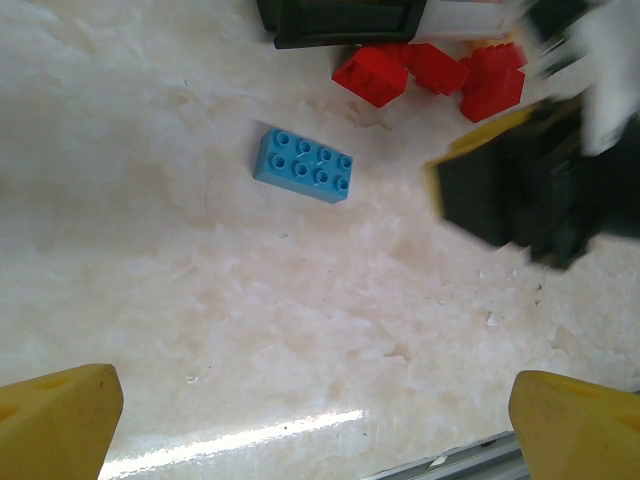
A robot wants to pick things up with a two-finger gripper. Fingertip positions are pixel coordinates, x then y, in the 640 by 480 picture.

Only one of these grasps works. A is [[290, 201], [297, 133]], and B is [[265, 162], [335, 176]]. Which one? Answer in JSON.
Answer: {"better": "A", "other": "too_narrow"}

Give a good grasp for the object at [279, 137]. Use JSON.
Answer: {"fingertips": [[295, 206], [307, 134]]}

